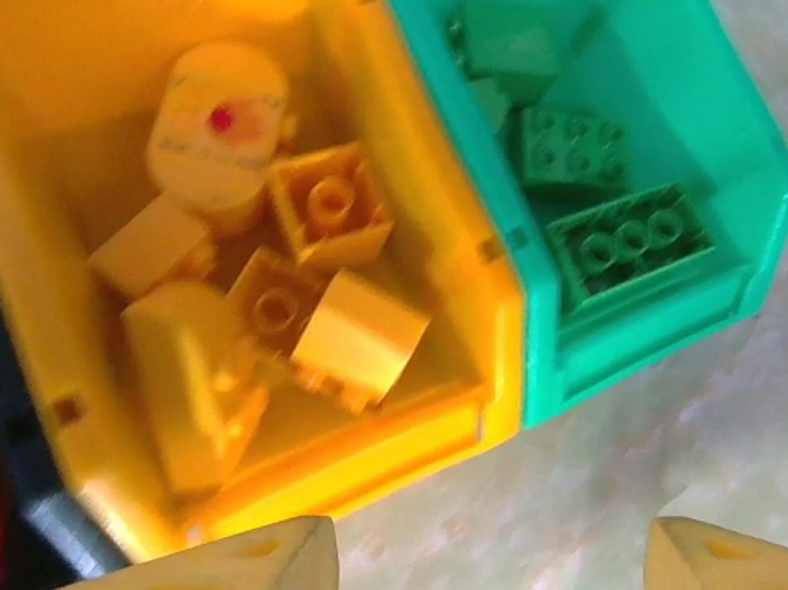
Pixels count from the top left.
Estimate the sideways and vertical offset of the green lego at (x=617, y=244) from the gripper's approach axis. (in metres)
Right by 0.046m and down by 0.025m.
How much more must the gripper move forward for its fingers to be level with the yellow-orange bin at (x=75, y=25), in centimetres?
~13.6cm.
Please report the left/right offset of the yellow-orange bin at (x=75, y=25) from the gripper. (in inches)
Left by 4.9in.
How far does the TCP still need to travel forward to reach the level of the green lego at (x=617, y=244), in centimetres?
~15.4cm.
